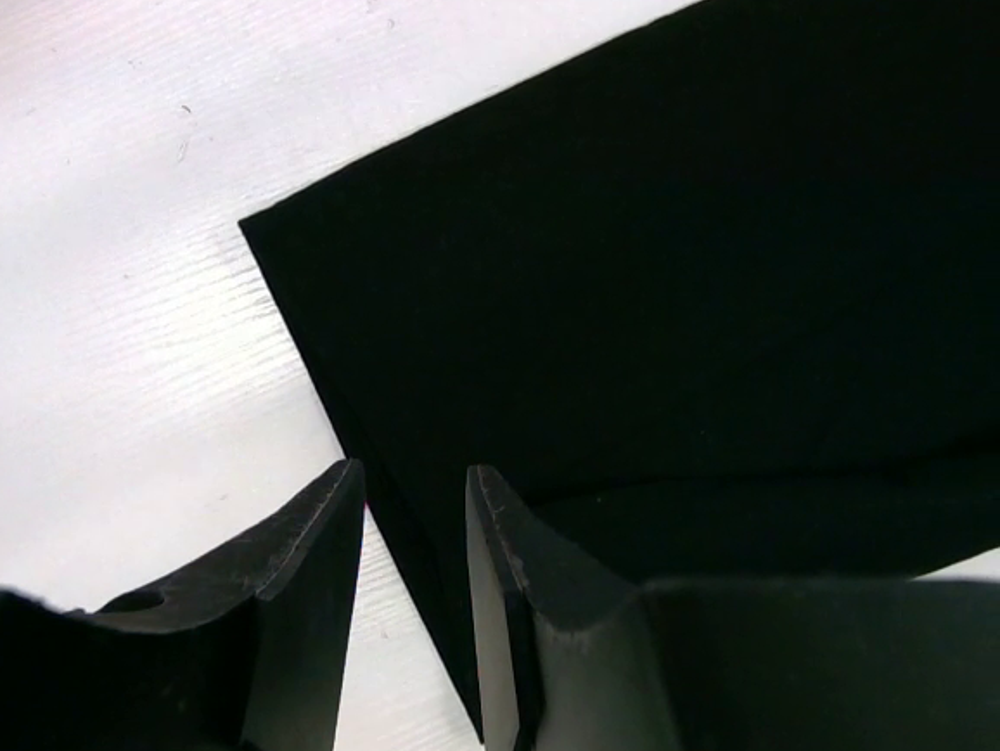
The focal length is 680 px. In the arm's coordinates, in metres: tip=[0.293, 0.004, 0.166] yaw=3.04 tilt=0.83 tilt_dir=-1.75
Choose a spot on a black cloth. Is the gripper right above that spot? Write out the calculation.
Black cloth: at (679, 284)
Spot straight below the gripper: (399, 418)
Gap right in the picture ≈ 0.122 m
Gap up in the picture ≈ 0.059 m
Picture right, in the arm's axes = (cos(yaw), sin(yaw)) = (cos(3.04), sin(3.04)) = (-0.995, 0.101)
Picture up, in the arm's axes = (-sin(yaw), cos(yaw)) = (-0.101, -0.995)
Move = gap right * picture right + gap up * picture up = 0.122 * (-0.995, 0.101) + 0.059 * (-0.101, -0.995) = (-0.127, -0.046) m
New position = tip + move = (0.293, 0.004) + (-0.127, -0.046) = (0.166, -0.042) m
Distance to move = sqrt((-0.127)^2 + (-0.046)^2) = 0.135 m
Lined up (within 0.02 m)? 0.135 >= 0.02, so no
